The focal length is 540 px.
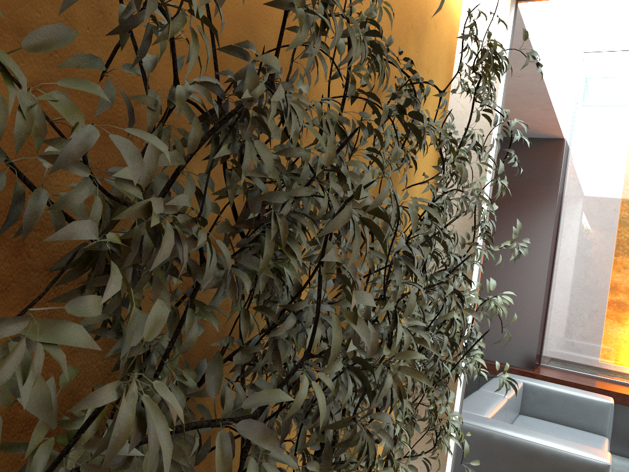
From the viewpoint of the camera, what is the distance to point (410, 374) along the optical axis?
106 cm

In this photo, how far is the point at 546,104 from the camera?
4578 mm

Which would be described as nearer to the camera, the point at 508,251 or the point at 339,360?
the point at 339,360

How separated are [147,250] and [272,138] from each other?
315 mm

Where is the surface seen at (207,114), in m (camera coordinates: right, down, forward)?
(-0.20, -0.23, 1.02)

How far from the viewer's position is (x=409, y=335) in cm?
120

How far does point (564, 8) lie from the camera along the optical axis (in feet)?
14.7

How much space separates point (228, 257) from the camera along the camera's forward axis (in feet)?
3.03

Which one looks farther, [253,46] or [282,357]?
[282,357]

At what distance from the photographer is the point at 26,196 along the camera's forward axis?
93cm

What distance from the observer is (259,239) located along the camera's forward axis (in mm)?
1054

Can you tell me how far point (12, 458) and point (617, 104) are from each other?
6.38 m

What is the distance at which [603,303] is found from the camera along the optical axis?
5.71 m

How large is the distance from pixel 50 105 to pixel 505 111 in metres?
2.11

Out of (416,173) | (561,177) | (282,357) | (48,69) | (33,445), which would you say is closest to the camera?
(33,445)

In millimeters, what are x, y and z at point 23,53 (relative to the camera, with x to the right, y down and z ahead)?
(-480, -302, 899)

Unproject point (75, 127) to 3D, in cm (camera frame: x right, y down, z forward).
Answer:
(-30, -14, 68)

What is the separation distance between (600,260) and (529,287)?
0.86 m

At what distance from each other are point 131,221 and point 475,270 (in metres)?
2.07

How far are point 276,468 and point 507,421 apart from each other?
368 centimetres

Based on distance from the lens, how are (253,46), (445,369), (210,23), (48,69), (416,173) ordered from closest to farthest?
1. (210,23)
2. (48,69)
3. (253,46)
4. (445,369)
5. (416,173)

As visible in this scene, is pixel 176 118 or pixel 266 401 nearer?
pixel 266 401

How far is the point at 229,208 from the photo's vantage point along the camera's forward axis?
141 centimetres
